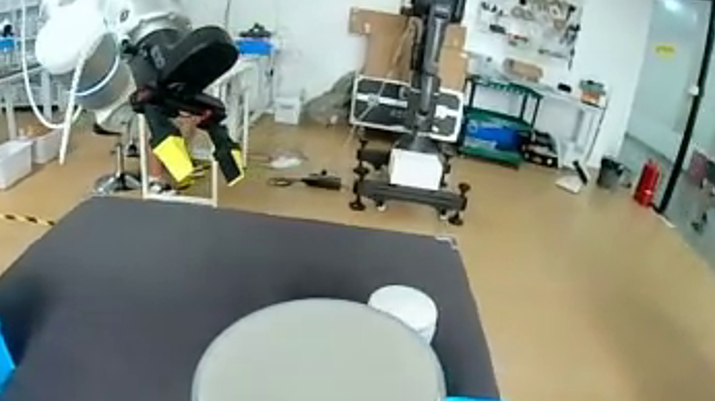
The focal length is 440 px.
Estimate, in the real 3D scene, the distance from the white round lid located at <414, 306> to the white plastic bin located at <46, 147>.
I'd say 3392 mm.
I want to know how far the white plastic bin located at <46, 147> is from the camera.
Roughly 2629 mm from the viewpoint.
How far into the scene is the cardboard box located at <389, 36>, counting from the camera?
I'd estimate 3510 mm.
